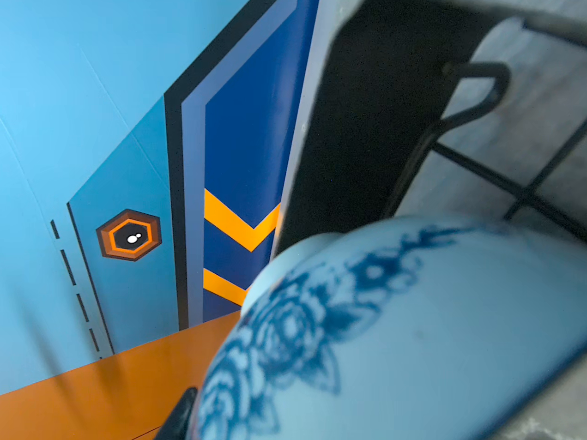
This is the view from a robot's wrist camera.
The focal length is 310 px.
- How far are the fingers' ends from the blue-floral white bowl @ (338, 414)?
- 0.049 m.
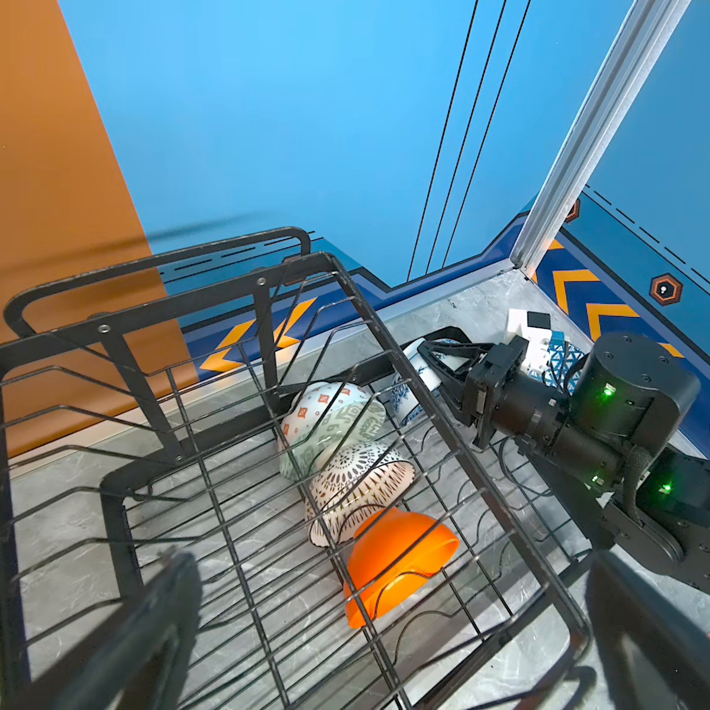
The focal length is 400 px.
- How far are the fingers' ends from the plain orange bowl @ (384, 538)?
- 0.276 m.
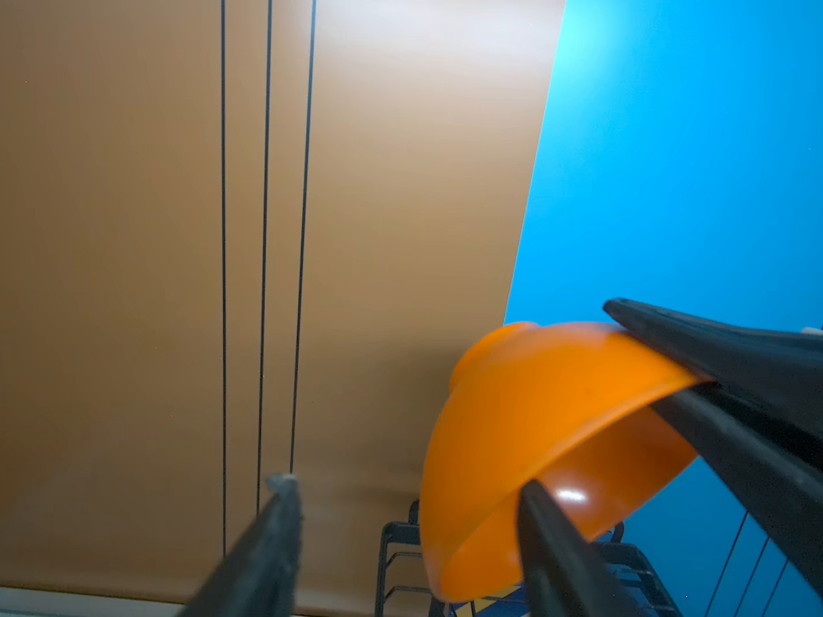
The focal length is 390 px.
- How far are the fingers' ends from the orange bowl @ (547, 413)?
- 0.039 m.
